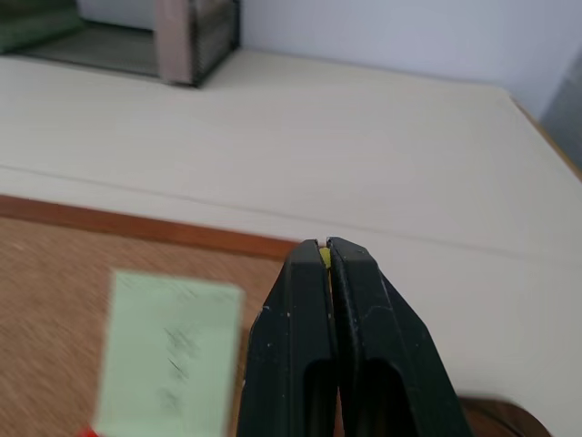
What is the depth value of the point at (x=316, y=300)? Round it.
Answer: Roughly 7 cm.
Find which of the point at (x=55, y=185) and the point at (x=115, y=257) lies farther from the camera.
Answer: The point at (x=55, y=185).
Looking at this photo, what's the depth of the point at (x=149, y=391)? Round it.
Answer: Roughly 15 cm.
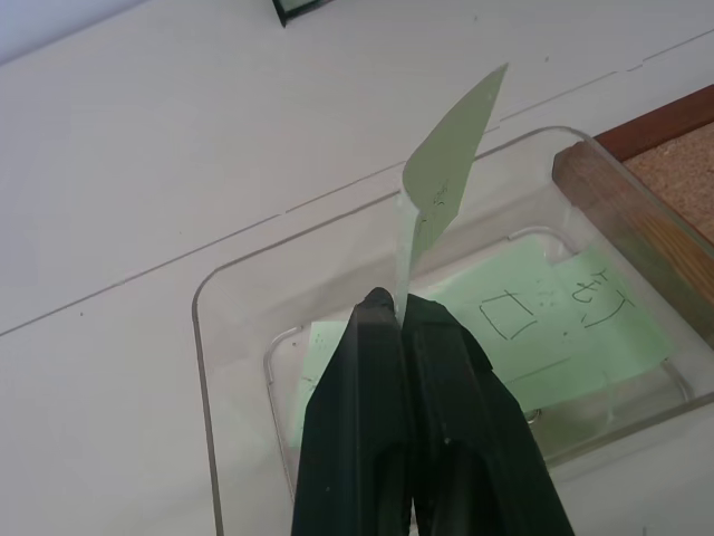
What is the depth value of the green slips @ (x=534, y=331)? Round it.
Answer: Roughly 16 cm.
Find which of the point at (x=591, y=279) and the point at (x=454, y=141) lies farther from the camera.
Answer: The point at (x=591, y=279).
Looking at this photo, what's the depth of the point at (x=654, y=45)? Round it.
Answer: Roughly 25 cm.
